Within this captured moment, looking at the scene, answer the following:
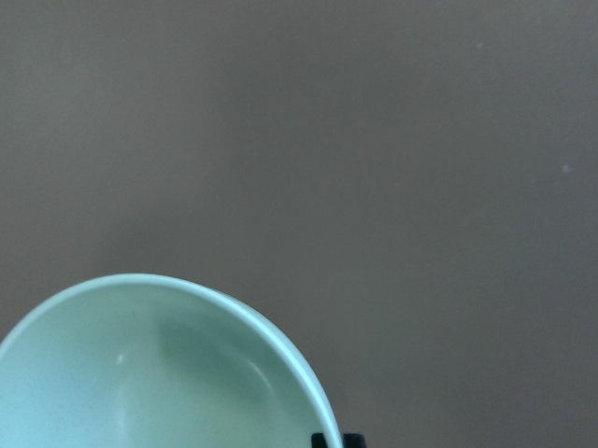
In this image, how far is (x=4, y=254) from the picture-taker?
271mm

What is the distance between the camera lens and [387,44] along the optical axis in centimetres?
19.4

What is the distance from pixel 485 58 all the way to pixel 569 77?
0.106 feet

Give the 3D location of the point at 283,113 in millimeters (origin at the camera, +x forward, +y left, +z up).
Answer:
(210, 8, 53)

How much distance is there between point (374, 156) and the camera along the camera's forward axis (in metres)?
0.193

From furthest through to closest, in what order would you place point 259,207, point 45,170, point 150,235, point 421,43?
point 45,170 → point 150,235 → point 259,207 → point 421,43

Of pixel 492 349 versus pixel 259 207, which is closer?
pixel 492 349

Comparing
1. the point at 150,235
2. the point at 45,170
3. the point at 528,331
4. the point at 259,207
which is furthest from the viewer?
the point at 45,170

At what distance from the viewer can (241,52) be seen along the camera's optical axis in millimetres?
220

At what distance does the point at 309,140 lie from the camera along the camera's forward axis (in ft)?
0.669

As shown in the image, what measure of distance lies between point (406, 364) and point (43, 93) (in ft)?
0.861

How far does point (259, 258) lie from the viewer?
0.209 meters

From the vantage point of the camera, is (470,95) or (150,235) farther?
(150,235)

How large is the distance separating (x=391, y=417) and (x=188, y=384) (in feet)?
0.289

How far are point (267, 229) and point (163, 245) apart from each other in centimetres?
6.1

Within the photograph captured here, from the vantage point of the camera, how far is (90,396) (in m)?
0.185

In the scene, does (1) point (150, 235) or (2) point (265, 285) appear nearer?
(2) point (265, 285)

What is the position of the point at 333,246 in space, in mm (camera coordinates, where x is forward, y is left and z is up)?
(197, -15, -11)

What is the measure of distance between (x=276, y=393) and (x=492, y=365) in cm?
8.9

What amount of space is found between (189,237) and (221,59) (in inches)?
3.70

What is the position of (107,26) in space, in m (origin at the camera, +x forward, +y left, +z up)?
(0.253, 0.113, 0.115)

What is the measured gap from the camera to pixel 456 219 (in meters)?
0.179

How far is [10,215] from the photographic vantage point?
27.1 cm
